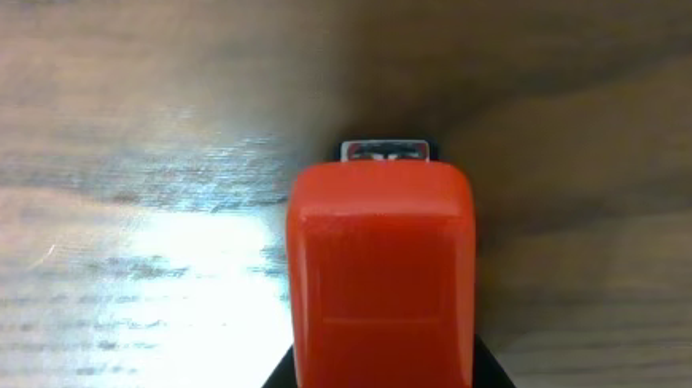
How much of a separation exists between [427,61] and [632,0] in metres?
0.033

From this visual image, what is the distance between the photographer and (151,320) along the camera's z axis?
0.102 m

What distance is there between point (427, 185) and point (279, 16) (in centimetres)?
3.9

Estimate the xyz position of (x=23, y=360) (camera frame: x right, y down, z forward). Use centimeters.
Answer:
(-6.3, 3.3, 10.8)

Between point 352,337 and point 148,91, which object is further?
point 148,91

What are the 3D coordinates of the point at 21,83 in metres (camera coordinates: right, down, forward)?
(-0.054, -0.019, 0.091)

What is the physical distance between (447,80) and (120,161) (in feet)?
0.191

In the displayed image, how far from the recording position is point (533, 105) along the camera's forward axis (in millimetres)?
82

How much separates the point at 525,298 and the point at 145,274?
70 mm

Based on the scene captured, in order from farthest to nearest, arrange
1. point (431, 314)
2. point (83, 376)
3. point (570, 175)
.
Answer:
point (83, 376) > point (570, 175) > point (431, 314)

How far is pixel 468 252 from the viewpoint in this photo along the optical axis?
6.3 centimetres

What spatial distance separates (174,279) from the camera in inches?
3.89

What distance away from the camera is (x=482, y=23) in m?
0.080

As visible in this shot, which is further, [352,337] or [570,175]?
[570,175]

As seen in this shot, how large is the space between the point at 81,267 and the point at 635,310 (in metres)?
0.103

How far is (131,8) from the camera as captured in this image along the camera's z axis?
3.37 inches

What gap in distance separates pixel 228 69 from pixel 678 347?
0.315 ft

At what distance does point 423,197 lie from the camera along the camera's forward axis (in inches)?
2.49

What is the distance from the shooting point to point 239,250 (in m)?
0.096

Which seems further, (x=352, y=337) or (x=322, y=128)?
(x=322, y=128)

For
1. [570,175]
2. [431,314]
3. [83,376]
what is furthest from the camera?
[83,376]

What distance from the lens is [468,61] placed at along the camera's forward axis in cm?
8.2

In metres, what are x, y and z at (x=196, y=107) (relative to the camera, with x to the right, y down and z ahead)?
(-0.025, -0.015, 0.089)
